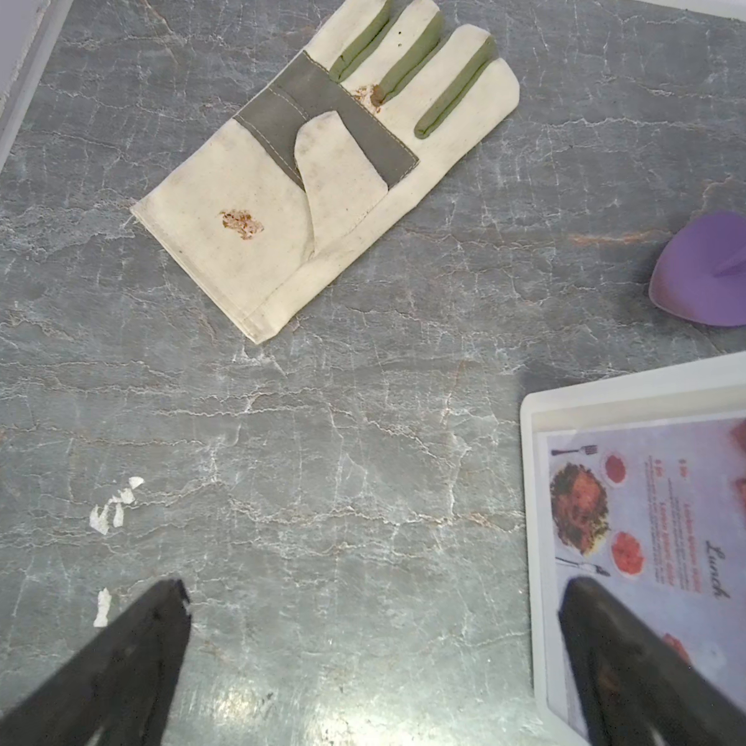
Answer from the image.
Seen from the camera, does reaching the purple utensil at (717, 281) from its left put the hand between the glove at (378, 107) and the purple utensil at (717, 281)?
(A) yes
(B) no
(A) yes
Suppose I rotate this shot 90° counterclockwise to make it portrait. Will the glove at (378, 107) sit higher or lower in the frame than the purple utensil at (717, 281)?
(A) lower
(B) higher
(A) lower
